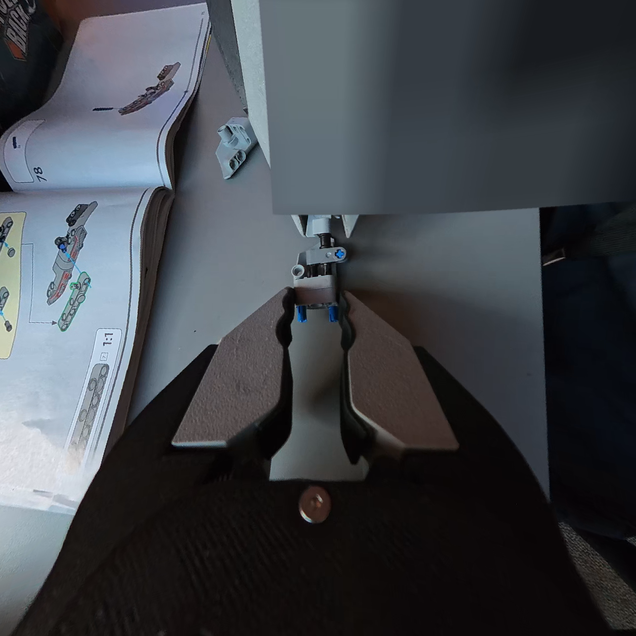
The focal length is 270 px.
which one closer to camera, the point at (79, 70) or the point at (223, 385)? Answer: The point at (223, 385) is nearer the lens.
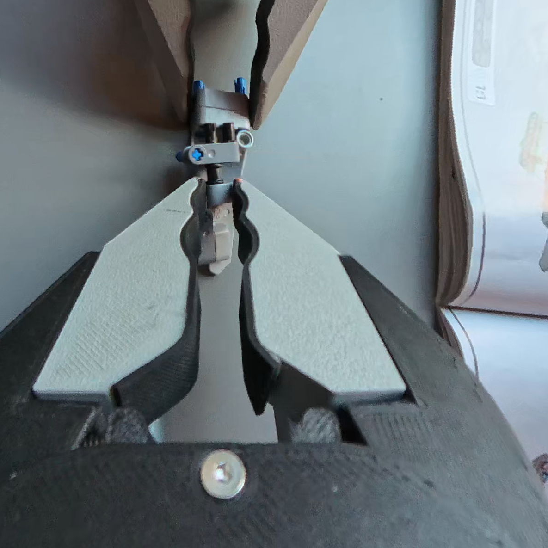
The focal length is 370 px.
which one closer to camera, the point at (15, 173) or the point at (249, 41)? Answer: The point at (15, 173) is nearer the lens.
